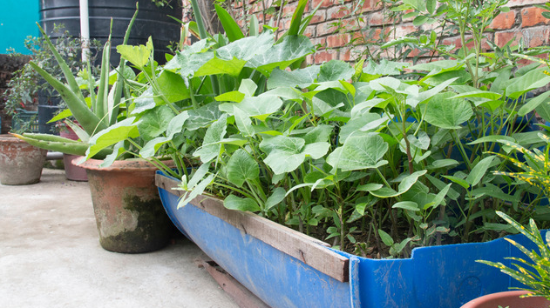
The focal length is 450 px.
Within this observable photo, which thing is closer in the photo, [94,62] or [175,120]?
[175,120]

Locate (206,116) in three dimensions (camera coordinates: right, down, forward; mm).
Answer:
(-188, -104, 1249)

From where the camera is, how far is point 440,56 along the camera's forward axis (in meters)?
1.65

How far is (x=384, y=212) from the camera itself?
43.3 inches

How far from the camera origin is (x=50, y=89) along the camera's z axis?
3.69m

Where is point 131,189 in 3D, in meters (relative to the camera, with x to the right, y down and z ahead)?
(-0.57, 0.14, 1.83)

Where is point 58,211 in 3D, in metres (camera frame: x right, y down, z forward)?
(-1.23, 0.33, 2.62)

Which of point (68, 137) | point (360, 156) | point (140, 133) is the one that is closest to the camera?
point (360, 156)

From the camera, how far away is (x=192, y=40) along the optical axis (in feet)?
12.9

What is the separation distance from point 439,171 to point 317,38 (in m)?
1.55

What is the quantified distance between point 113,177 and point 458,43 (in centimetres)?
139

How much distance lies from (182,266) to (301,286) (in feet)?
3.25

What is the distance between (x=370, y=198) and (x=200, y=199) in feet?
1.87

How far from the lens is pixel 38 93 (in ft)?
12.6

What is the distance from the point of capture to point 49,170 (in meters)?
4.04

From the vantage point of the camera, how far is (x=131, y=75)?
2037mm

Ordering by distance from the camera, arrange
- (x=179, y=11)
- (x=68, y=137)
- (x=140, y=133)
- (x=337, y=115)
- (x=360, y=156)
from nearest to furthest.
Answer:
(x=360, y=156) < (x=337, y=115) < (x=140, y=133) < (x=68, y=137) < (x=179, y=11)

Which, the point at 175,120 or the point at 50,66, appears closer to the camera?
the point at 175,120

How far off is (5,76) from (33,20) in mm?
1820

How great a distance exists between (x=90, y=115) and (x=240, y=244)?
1188mm

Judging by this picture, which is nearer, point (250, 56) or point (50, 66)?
point (250, 56)

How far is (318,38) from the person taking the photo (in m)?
2.35

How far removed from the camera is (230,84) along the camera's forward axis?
1.45m
